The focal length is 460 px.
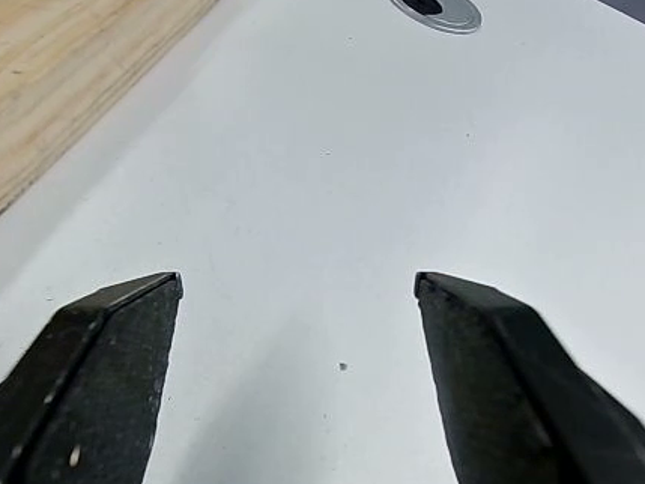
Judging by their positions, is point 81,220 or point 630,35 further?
point 630,35

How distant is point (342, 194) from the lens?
16.4 centimetres

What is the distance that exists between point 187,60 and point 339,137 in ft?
0.222

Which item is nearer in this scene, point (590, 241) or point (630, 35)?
point (590, 241)

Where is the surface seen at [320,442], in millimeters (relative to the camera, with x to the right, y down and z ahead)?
(0, 50, 112)

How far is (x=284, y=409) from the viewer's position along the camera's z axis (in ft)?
0.374

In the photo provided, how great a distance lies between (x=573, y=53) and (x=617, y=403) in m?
0.286

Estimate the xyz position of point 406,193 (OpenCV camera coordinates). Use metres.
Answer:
(0.031, -0.018, 0.174)

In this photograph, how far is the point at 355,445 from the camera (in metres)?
0.114

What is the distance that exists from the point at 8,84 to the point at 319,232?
94 millimetres

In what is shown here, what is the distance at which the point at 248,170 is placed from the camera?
158 millimetres

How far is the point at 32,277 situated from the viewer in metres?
0.114

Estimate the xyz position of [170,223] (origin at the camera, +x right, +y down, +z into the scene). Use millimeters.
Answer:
(-46, -6, 136)

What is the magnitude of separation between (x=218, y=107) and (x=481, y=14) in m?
0.194

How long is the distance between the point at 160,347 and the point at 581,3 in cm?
37.8

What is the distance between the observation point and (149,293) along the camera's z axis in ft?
0.279

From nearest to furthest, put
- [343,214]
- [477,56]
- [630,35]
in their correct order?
[343,214] → [477,56] → [630,35]

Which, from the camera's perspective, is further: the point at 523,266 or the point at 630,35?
the point at 630,35

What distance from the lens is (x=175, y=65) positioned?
0.588 feet

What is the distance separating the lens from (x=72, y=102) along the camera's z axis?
0.444ft

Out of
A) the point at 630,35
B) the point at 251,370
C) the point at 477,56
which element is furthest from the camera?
the point at 630,35

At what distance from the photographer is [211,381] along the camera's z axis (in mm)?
113

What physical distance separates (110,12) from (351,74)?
103 mm
